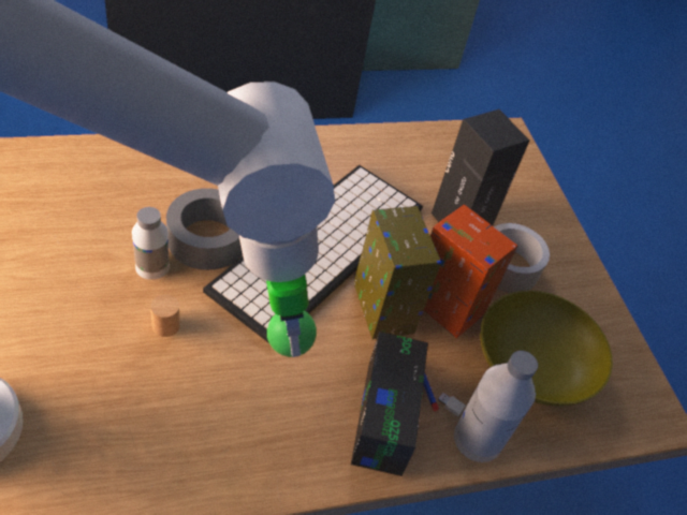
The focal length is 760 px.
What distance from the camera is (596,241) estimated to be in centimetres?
216.2

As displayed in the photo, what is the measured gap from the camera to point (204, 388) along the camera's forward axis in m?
0.957

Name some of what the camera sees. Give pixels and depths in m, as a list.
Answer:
- box (395, 270): 0.928 m
- bottle (496, 408): 0.853 m

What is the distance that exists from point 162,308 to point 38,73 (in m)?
0.508

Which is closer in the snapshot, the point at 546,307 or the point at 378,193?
the point at 546,307

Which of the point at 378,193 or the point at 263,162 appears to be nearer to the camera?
the point at 263,162

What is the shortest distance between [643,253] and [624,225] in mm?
108

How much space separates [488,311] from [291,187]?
51.3cm

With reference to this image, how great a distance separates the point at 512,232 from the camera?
115.8 centimetres

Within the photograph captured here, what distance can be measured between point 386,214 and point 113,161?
476 mm

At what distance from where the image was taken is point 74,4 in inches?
99.70

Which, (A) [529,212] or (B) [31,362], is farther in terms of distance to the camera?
(A) [529,212]

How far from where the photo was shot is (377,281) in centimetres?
99.2

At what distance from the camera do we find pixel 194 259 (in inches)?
41.77

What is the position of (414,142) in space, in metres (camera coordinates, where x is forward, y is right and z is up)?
(1.323, 0.124, 0.201)

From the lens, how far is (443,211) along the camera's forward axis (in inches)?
46.51

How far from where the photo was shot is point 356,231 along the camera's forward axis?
3.755ft

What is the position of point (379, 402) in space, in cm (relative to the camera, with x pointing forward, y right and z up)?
(89.0, 4.2, -17.0)
